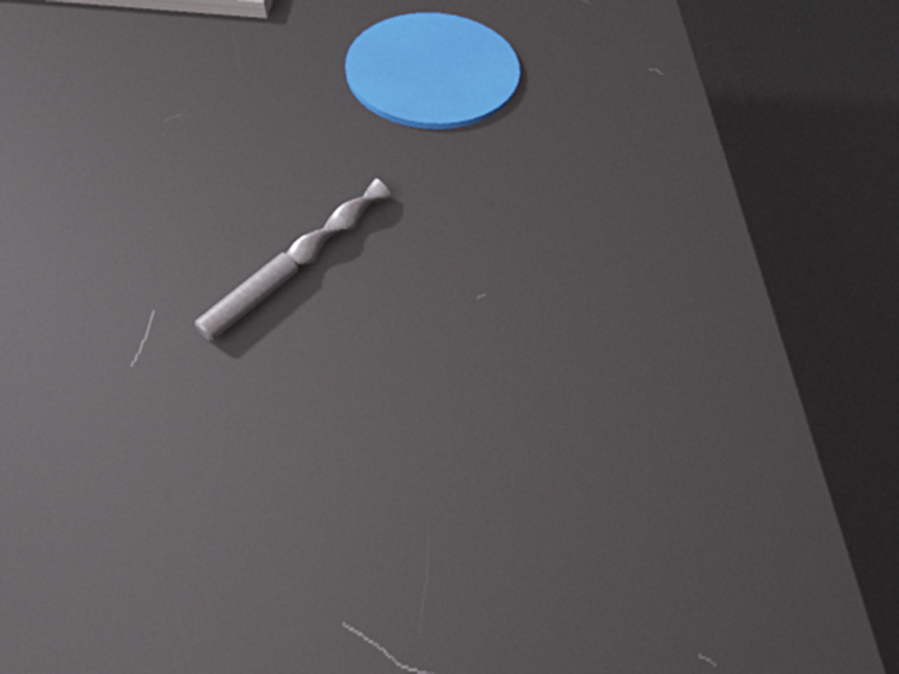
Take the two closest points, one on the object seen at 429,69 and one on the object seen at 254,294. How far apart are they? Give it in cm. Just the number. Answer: 5.2
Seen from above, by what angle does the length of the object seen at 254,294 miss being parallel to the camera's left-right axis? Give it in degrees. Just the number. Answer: 51
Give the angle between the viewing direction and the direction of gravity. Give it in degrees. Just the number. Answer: 32
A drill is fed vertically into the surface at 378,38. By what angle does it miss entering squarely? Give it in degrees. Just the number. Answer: 0
